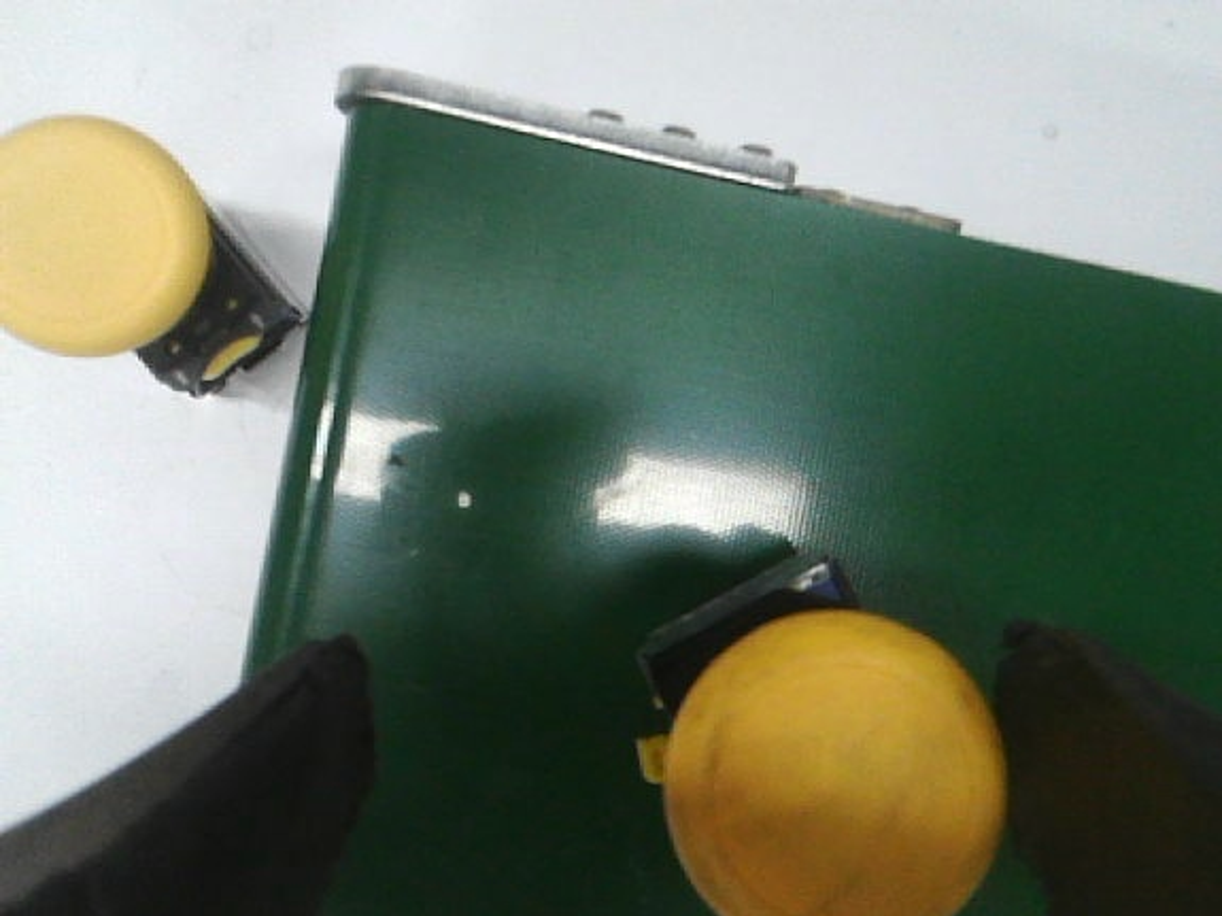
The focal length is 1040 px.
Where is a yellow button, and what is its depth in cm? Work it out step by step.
Position in the image: (107, 243)
Opposite edges: (106, 122), (106, 353)
Apparent size = 353 - 122 = 231 px
Real size ~ 3.8 cm
Distance from the camera = focal length * real size / apparent size = 1040 * 3.8 / 231 = 17.1 cm
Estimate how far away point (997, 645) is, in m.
0.194
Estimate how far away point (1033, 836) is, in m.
0.110
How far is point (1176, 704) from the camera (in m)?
0.091
